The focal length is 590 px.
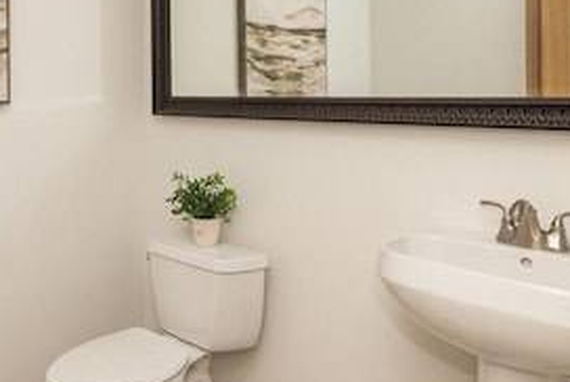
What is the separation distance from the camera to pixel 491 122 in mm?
1618

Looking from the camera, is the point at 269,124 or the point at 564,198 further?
the point at 269,124

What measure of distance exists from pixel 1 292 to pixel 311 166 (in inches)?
44.7

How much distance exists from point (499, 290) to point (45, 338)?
155 centimetres

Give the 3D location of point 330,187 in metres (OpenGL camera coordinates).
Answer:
(0.12, 0.02, -1.93)

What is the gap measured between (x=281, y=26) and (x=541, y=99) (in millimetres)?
792

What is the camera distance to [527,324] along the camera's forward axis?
1.32 m

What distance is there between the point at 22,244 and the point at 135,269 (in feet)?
1.86

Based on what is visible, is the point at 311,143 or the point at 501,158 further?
the point at 311,143

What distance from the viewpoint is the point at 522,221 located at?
157 centimetres

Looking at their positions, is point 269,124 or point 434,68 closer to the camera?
point 434,68

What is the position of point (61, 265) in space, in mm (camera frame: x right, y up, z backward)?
(-837, -282, -2141)

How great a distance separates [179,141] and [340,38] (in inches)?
30.6

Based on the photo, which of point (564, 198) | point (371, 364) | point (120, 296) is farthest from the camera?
point (120, 296)

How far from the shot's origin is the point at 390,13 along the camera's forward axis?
177cm

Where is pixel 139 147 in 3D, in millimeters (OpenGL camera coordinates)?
(-609, 178, -2403)

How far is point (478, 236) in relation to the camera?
1.68 m

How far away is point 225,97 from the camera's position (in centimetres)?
212

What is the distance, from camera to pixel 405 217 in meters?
1.80

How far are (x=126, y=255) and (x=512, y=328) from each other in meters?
1.52

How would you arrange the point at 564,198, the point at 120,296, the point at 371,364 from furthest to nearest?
the point at 120,296
the point at 371,364
the point at 564,198

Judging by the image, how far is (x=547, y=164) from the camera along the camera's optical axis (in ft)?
5.23

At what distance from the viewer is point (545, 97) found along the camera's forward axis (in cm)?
155
